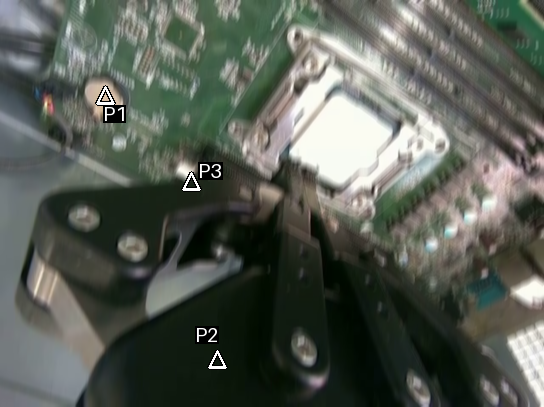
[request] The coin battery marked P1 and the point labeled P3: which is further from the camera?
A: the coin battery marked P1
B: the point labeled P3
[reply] A
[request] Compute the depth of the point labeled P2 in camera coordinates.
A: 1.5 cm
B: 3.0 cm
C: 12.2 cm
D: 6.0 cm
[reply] D
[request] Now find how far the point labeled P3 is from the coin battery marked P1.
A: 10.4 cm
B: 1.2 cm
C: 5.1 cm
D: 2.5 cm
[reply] A
